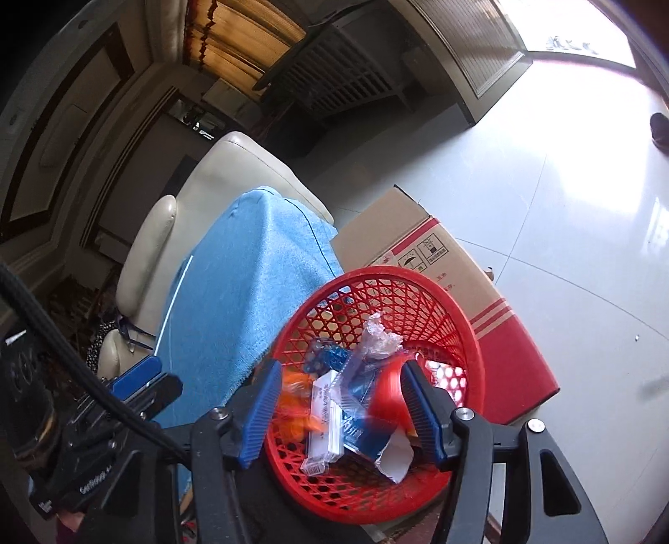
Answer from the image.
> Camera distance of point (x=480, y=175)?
33.7 inches.
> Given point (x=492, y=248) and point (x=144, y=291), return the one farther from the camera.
Point (x=144, y=291).
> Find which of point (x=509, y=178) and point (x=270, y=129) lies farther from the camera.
Point (x=270, y=129).
